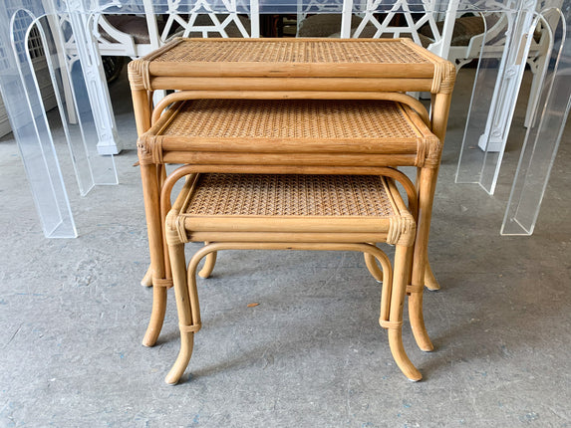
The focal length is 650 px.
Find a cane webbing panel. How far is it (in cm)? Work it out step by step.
Pixel: (291, 52)
Edges: (157, 56), (427, 58)
Apparent span = sqrt((427 - 157)^2 + (58 - 56)^2) = 270 px
True span: about 47.9 cm
Distance from the camera = focal length * true span / apparent span = 650 * 47.9 / 270 = 115.3 cm
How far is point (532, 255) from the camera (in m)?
1.434
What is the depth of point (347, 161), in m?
1.007
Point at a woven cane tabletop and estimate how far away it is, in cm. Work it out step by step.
Pixel: (291, 59)
Edges: (130, 65), (446, 62)
Apparent span = sqrt((446 - 130)^2 + (65 - 62)^2) = 316 px
True span: about 53.0 cm
Distance from the camera = focal length * true span / apparent span = 650 * 53.0 / 316 = 109.0 cm
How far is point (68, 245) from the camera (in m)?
1.472
